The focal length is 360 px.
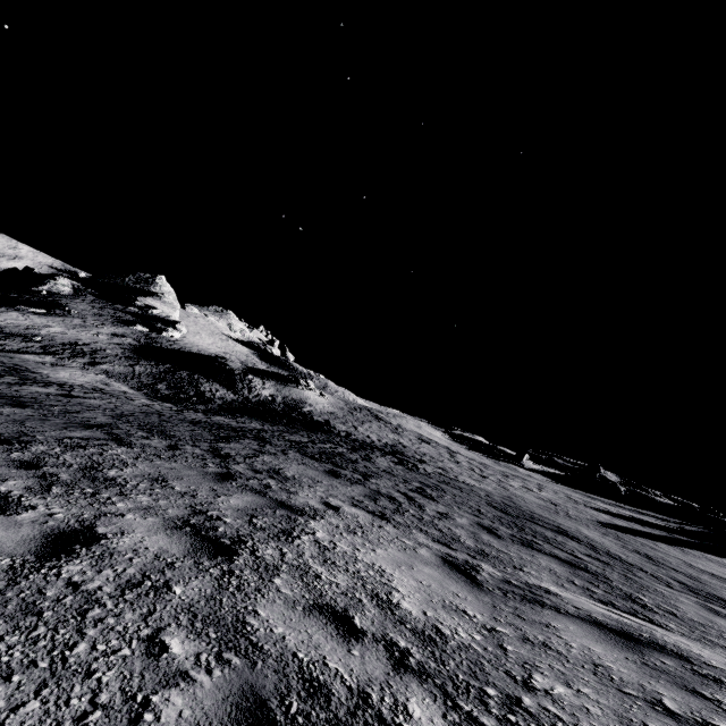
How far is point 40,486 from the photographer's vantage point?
368 cm

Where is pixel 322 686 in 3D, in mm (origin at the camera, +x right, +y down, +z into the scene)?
(-191, 1537, 1723)

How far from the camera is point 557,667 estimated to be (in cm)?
258

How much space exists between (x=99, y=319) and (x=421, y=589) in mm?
59100

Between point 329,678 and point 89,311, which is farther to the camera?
point 89,311

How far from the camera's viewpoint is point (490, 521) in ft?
31.1

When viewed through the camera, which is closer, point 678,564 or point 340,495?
point 340,495

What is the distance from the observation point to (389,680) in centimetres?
194

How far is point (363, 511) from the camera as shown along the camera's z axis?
6848 mm

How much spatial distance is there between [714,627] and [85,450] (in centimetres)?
1002

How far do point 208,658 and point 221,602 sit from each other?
1.81 feet

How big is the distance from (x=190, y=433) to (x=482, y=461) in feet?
128

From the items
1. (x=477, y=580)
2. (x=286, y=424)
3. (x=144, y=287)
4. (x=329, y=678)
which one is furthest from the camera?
(x=144, y=287)

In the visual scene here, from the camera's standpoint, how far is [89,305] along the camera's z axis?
55.1m

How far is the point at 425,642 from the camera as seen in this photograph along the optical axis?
2.47 m

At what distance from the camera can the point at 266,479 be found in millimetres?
7262

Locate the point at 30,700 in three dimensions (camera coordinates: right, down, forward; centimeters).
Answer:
(-120, 121, 130)

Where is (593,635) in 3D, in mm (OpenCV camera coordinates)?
(2144, 2534, 3371)

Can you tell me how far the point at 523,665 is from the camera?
8.25ft

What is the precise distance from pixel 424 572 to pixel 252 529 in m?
1.99

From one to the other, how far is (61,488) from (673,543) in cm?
2400

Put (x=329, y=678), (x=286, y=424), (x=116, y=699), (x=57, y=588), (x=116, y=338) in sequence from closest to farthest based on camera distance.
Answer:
(x=116, y=699) < (x=329, y=678) < (x=57, y=588) < (x=286, y=424) < (x=116, y=338)

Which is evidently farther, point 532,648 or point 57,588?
point 532,648
